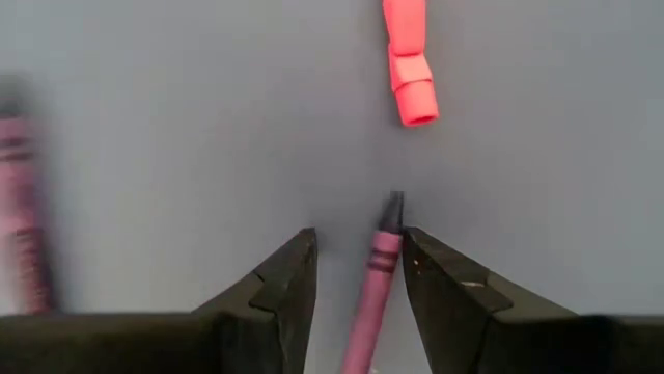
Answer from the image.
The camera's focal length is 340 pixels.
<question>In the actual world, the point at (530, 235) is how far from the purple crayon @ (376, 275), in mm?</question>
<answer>52 millimeters</answer>
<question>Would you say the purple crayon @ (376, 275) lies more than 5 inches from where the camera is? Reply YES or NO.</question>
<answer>NO</answer>
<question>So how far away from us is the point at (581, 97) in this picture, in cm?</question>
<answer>10.1 centimeters</answer>
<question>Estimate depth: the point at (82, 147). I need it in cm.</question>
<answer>10.2 centimeters</answer>
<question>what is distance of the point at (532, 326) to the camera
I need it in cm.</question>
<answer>4.9 centimeters</answer>
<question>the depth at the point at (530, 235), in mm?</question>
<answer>108 millimeters</answer>
